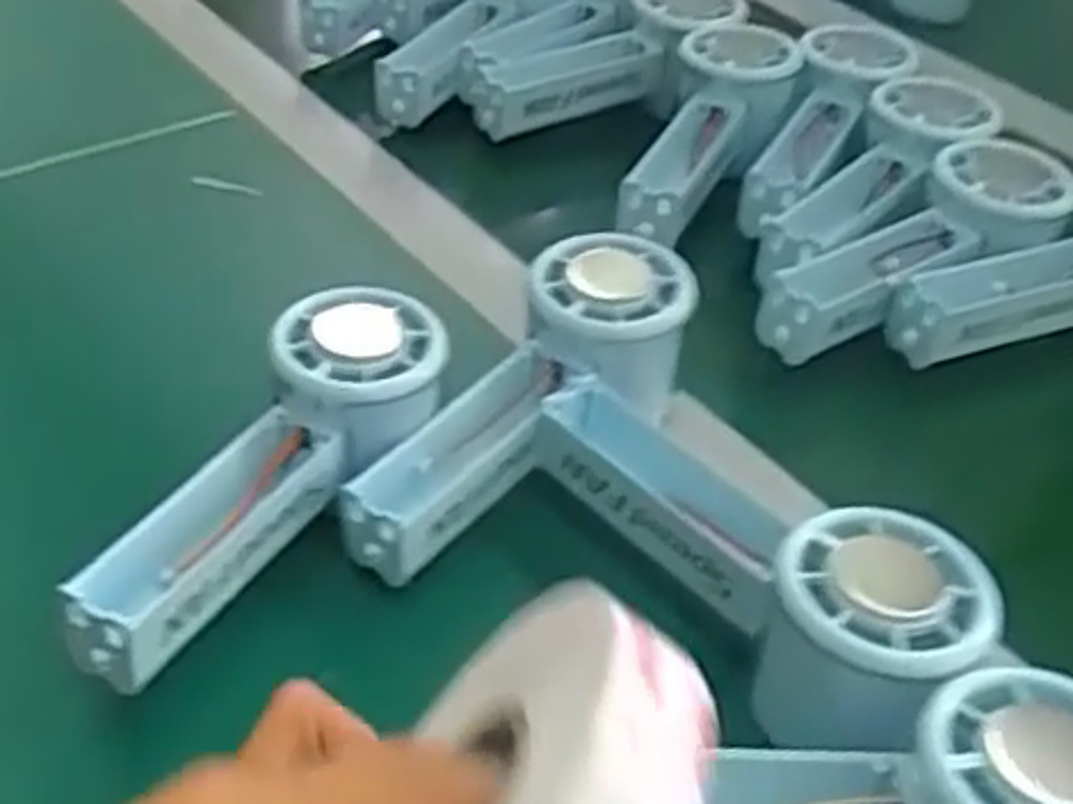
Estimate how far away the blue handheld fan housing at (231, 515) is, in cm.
40.7
